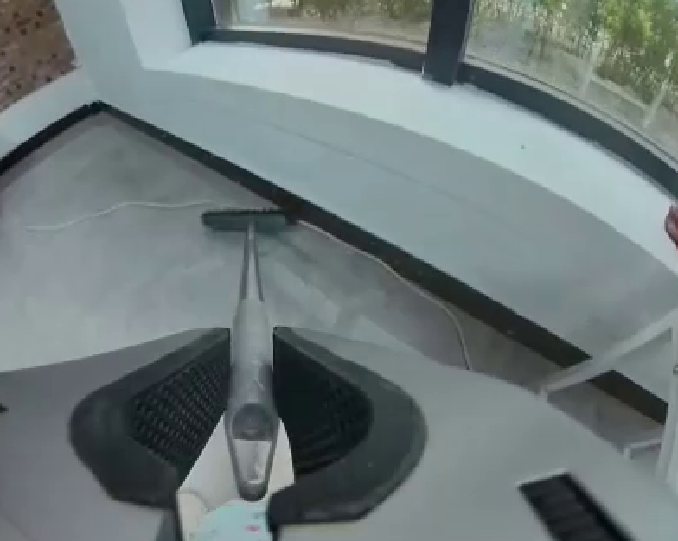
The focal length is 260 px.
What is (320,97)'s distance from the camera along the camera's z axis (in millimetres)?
458

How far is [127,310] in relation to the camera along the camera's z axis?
576 mm

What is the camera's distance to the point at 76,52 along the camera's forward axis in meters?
0.696

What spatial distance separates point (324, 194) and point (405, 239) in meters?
0.228

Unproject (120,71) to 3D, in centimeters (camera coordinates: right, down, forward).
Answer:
(-92.9, -85.1, 65.2)

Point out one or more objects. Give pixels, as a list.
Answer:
- white cable (120,206)

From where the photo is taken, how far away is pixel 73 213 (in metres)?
0.679

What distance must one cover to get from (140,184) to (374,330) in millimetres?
977

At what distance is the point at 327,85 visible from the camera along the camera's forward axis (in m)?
0.488

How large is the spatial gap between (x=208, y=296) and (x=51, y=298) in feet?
1.831

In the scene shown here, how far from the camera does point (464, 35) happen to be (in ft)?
1.370

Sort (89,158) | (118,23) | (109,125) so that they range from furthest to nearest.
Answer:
(109,125) → (89,158) → (118,23)

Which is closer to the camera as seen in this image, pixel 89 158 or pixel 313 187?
pixel 313 187

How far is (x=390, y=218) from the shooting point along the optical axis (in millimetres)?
608

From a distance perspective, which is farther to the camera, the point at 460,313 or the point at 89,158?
the point at 89,158

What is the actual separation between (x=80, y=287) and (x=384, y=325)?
884 millimetres

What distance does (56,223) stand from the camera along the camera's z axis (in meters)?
0.641

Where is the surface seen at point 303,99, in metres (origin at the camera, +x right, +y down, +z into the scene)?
(-0.056, -0.344, 0.456)
